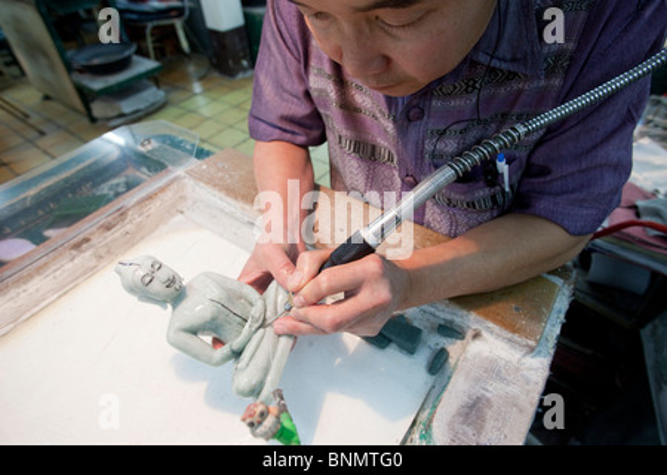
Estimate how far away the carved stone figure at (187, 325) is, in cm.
40.3
